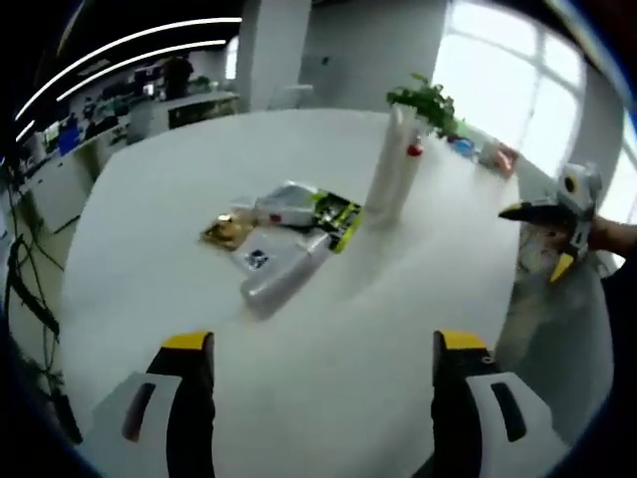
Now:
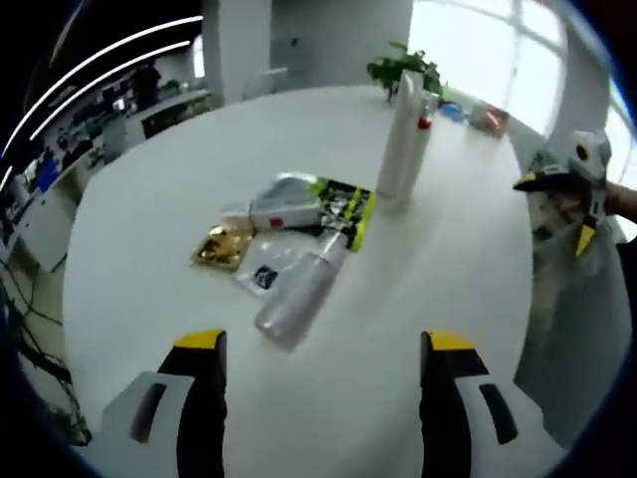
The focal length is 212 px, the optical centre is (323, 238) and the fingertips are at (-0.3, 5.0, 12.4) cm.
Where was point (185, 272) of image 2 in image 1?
[190, 246]
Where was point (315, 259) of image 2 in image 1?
[301, 252]
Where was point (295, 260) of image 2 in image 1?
[284, 250]
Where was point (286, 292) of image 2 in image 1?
[271, 270]
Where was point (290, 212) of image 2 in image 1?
[288, 212]
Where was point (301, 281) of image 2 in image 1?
[285, 264]
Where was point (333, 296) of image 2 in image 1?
[311, 284]
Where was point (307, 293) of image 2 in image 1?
[287, 274]
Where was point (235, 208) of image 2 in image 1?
[243, 201]
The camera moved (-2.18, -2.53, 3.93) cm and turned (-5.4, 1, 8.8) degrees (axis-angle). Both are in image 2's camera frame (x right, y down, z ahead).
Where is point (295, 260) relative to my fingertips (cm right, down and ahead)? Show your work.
In image 1: (284, 250)
Lens distortion: small
With the camera's turn undone = (284, 250) rotated by (5.4, -1, -8.8) degrees = (281, 236)
Shift in y = 236 - 260 = -24 px
Pixels from centre = 236 - 238 = -2 px
Depth = (focal length · move down - pixels from centre · move ahead) / shift = (212 · (-2.53) - (-2) · 3.93) / (-24) = (-536.36 - (-7.86)) / (-24) = -528.5 / (-24) = 22.0 cm
Right of the camera = (x - centre x) · depth / focal length = (295 - 323) · 22.0 / 212 = -2.9 cm
Down from the camera = (y - centre y) · depth / focal length = (260 - 238) · 22.0 / 212 = 2.3 cm
From the fingertips = (right, down, depth) - fingertips = (-2.9, 2.3, 22.0) - (-0.3, 5.0, 12.4) = (-2.6, -2.7, 9.6) cm
Would the fingertips close on that exact spot? no
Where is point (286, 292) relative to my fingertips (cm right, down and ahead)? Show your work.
In image 1: (271, 270)
Lens distortion: small
With the camera's turn undone = (271, 270) rotated by (5.4, -1, -8.8) degrees = (272, 258)
Shift in y = 258 - 292 = -34 px
Pixels from centre = 258 - 238 = 20 px
Depth = (focal length · move down - pixels from centre · move ahead) / shift = (212 · (-2.53) - 20 · 3.93) / (-34) = (-536.36 - 78.6) / (-34) = -614.96 / (-34) = 18.1 cm
Right of the camera ≈ -3.3 cm
Down from the camera ≈ 4.7 cm
From the fingertips = (right, down, depth) - fingertips = (-3.3, 4.7, 18.1) - (-0.3, 5.0, 12.4) = (-3.0, -0.3, 5.7) cm
Would the fingertips close on that exact spot? no
